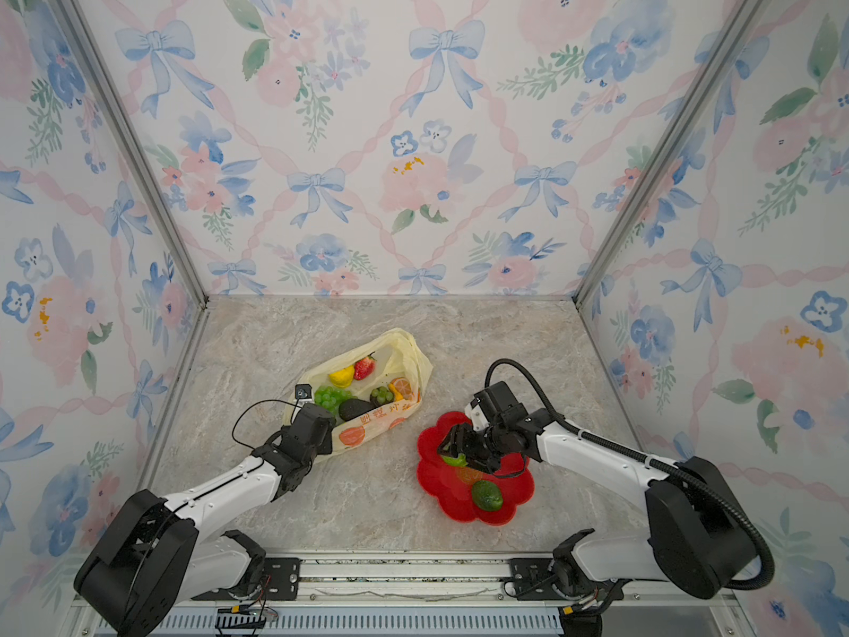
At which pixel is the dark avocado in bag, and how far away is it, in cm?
(349, 409), 93.5 cm
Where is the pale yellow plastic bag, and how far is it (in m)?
(365, 392), 1.018 m
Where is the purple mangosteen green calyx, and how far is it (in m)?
(381, 395), 0.949 m
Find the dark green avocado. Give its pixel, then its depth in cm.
(485, 492), 80.2 cm
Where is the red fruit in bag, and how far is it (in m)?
(363, 368), 1.020 m
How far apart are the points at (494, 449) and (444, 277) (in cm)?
61.9
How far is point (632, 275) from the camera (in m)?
1.04
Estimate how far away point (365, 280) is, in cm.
121.5
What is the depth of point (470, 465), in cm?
84.2
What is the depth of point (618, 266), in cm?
109.6
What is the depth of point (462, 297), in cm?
125.5
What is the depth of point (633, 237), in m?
1.03
